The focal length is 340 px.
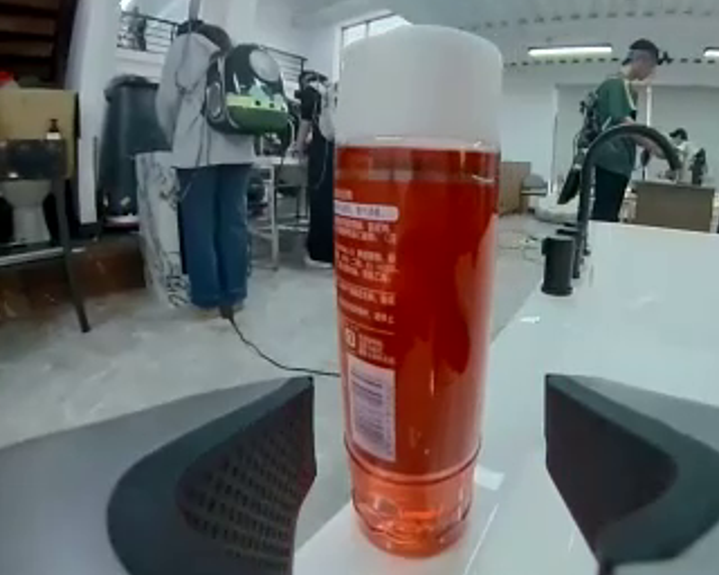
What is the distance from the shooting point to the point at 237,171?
1.565 meters

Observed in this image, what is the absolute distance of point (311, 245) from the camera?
2.509 metres

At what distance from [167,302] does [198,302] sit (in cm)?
28.0

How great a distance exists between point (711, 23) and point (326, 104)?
4.594 meters

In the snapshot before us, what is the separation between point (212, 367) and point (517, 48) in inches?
198.20

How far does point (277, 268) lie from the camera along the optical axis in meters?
2.557

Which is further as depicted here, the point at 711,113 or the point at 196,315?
the point at 711,113

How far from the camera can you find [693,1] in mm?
1619

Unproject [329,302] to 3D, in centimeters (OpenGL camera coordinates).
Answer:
(-17.9, -8.7, -205.2)

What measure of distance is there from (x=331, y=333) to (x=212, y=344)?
55.1cm

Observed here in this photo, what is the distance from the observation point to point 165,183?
159.1cm

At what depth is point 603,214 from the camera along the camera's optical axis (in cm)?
199.7

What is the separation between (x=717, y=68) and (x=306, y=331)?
243.82 inches

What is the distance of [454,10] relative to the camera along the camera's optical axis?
3203 mm

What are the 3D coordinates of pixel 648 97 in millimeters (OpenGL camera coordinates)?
(4299, 2737, -3374)

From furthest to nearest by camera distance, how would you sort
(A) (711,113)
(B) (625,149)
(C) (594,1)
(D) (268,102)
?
(A) (711,113) > (C) (594,1) > (B) (625,149) > (D) (268,102)

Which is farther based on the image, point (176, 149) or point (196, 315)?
point (196, 315)

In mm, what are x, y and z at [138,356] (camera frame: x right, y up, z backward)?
(-963, -324, -1439)

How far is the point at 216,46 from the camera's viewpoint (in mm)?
1260

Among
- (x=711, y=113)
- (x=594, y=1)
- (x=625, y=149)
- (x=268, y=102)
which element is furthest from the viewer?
(x=711, y=113)

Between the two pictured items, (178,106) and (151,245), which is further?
(151,245)

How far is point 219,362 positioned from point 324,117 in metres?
1.572

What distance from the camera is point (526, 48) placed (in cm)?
350.8
